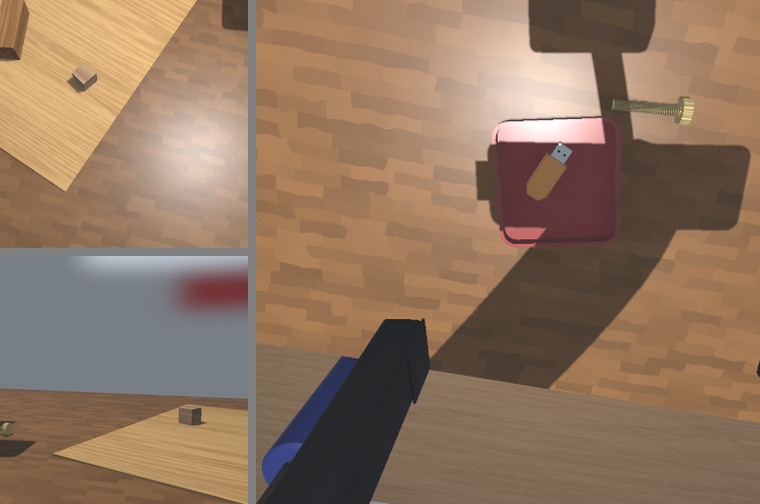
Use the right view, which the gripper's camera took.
**Question:** For alignment with the bolt, what lateral step should the arm take, in mm?
**Answer:** 65 mm right

**Question:** Compute the distance from the fingertips to the tray. Give it in mm.
**Answer:** 210 mm

**Question:** To reach the USB stick, how far do I go left or right, up or down, forward or back, in mm?
**Answer:** 16 mm left, 3 mm up, 200 mm forward

**Question:** in gripper frame, up/down to the bolt, in mm?
**Answer:** 50 mm up

**Question:** Forward distance along the tool axis, fingertips to the bolt, in mm?
**Answer:** 200 mm

